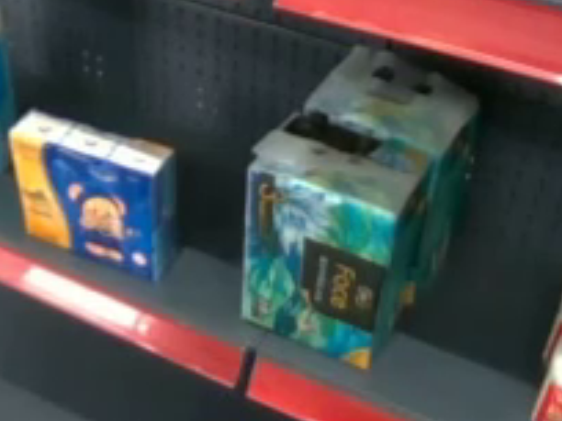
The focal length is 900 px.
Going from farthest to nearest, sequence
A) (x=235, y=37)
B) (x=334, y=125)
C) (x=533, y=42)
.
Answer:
(x=235, y=37) > (x=334, y=125) > (x=533, y=42)

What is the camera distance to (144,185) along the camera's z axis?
0.810 meters

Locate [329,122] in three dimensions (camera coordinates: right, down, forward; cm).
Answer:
(3.8, -7.3, 77.9)

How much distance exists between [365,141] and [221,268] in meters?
0.219

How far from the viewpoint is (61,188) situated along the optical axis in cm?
84.6

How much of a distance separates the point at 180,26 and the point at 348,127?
28.6 cm

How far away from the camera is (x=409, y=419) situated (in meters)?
0.784

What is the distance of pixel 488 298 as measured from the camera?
0.906 metres

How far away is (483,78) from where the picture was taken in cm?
86.1

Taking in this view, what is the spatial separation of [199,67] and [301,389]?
37.7cm

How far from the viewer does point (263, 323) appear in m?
0.839

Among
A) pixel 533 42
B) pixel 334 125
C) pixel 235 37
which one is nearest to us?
pixel 533 42

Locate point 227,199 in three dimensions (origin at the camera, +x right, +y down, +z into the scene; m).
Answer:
(-0.060, -0.011, 0.972)

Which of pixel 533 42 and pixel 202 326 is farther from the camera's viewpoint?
pixel 202 326

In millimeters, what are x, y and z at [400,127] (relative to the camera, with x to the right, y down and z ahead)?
(97, -68, 779)

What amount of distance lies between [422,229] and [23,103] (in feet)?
1.854

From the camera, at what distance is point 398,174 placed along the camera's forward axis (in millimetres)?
741

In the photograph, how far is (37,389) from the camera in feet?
3.851

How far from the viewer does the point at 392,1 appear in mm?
571

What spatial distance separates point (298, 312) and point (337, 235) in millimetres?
103

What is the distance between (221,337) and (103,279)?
0.443 ft

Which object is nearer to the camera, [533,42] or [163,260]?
[533,42]
